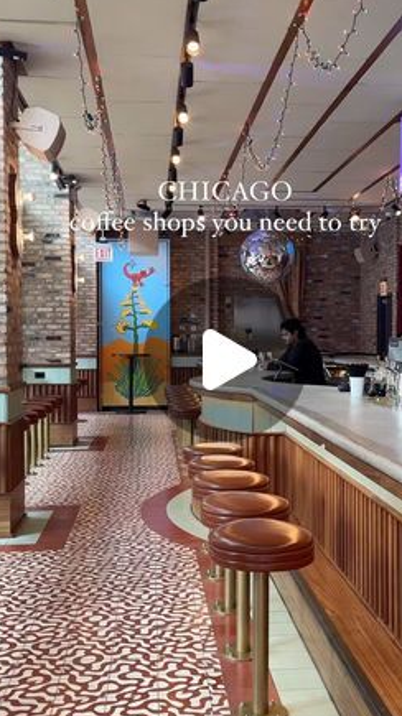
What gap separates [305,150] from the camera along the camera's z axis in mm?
8649

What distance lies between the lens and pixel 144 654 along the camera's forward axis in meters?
3.45

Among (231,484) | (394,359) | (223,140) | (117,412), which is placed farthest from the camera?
(117,412)

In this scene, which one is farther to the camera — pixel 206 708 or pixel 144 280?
pixel 144 280

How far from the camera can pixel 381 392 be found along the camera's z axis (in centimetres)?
427

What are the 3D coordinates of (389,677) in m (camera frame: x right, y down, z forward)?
(0.61, 1.03, 2.49)

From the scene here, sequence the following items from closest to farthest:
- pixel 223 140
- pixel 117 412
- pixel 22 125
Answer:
pixel 22 125
pixel 223 140
pixel 117 412

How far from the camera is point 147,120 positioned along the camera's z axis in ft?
24.2

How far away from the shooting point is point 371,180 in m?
10.3

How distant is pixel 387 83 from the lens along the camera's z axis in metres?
6.33

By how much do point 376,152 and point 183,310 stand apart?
624 cm

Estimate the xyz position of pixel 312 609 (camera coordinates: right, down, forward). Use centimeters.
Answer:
(48, 109, 336)

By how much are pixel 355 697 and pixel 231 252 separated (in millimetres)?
12119

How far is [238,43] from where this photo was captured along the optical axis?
5473mm

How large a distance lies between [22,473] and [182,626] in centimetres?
252

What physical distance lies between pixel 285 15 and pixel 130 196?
6784mm

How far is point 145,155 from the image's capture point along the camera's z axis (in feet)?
28.8

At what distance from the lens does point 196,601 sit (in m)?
4.10

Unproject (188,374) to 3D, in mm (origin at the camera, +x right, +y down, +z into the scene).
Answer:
(-221, 298, 14053)

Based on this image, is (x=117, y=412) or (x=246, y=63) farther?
(x=117, y=412)

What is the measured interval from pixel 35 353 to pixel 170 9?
17.8 feet

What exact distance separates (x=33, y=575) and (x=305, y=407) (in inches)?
75.2

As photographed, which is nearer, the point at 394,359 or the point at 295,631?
the point at 295,631
